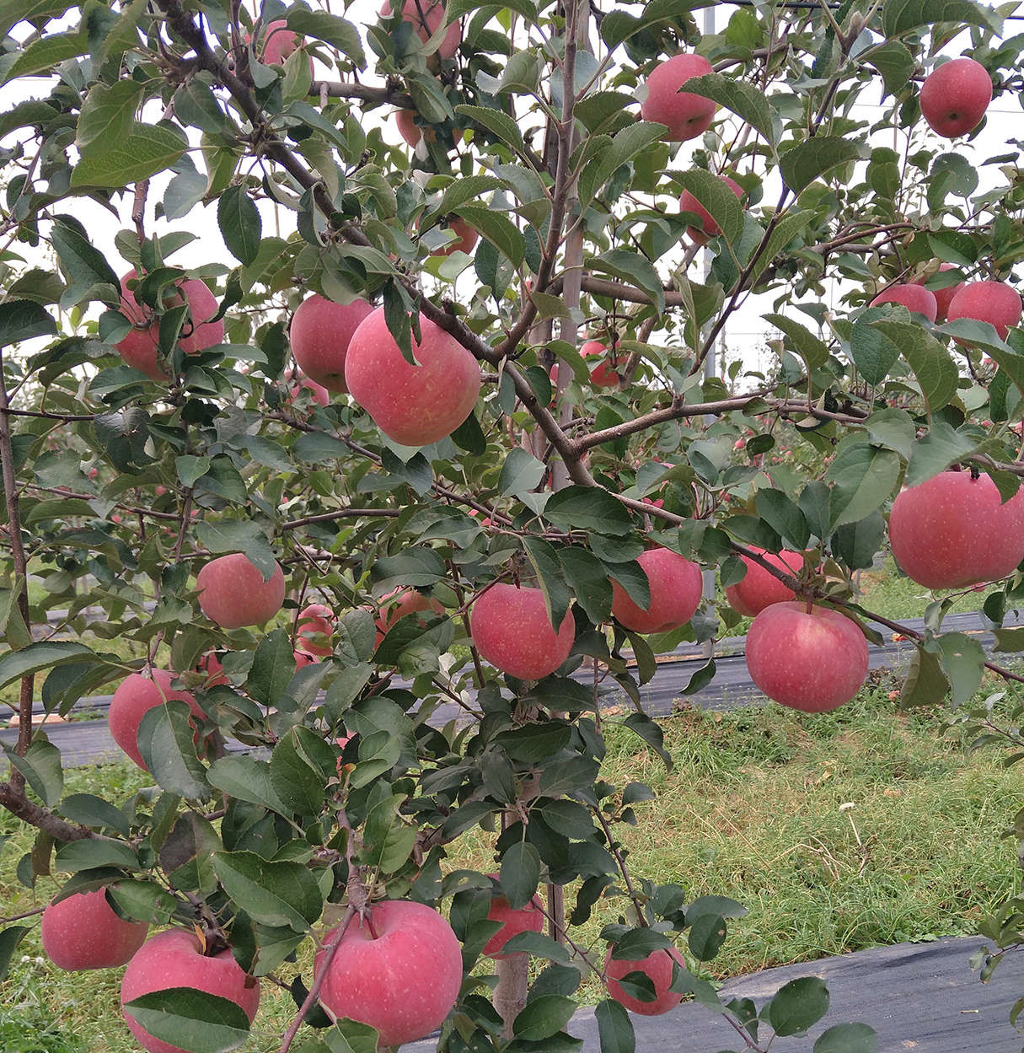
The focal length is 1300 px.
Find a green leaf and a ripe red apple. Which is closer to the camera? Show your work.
Green leaf: at (131, 157), depth ≈ 75.2 cm
Ripe red apple: at (410, 384), depth ≈ 84.6 cm
Comparison: 75.2 < 84.6
Answer: green leaf
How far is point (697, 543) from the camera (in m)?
0.931
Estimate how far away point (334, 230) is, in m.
0.785
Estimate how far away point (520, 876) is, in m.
1.005
